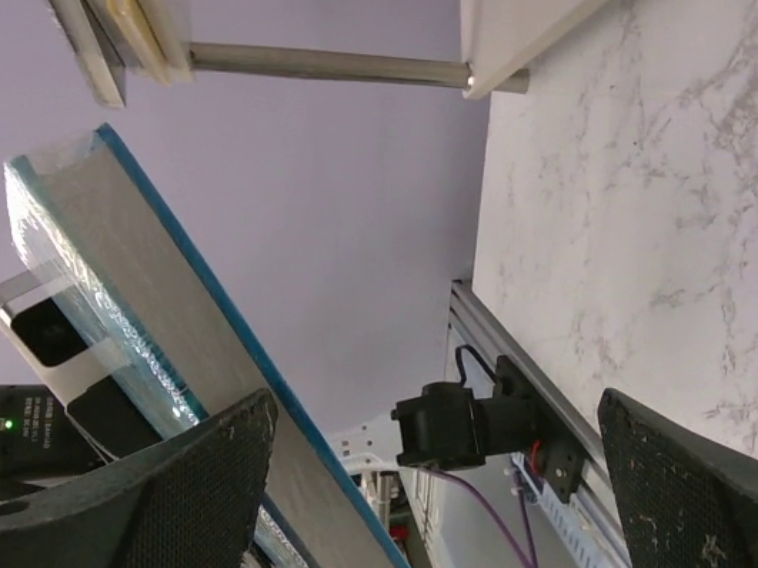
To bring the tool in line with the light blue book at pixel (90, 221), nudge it left.
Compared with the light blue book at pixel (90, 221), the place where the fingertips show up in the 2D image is lower.
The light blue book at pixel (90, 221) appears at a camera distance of 12.0 cm.
